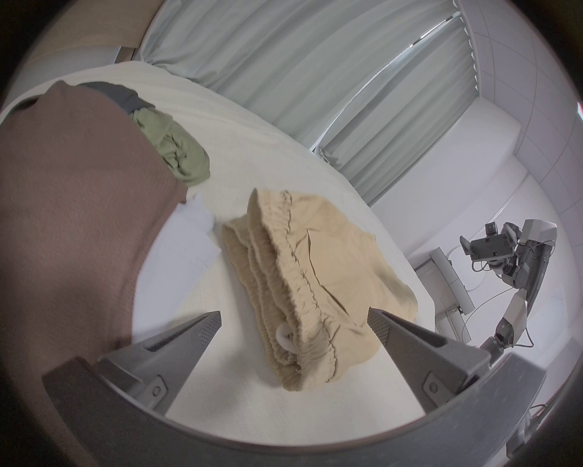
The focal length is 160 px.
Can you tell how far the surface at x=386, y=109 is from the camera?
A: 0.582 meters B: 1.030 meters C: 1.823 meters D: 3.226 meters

B

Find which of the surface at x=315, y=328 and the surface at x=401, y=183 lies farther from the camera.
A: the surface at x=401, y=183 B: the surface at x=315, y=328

A

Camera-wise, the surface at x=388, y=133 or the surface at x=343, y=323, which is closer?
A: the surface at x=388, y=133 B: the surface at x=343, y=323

B

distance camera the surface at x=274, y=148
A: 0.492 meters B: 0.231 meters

A

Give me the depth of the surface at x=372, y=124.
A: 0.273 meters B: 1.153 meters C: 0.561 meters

B

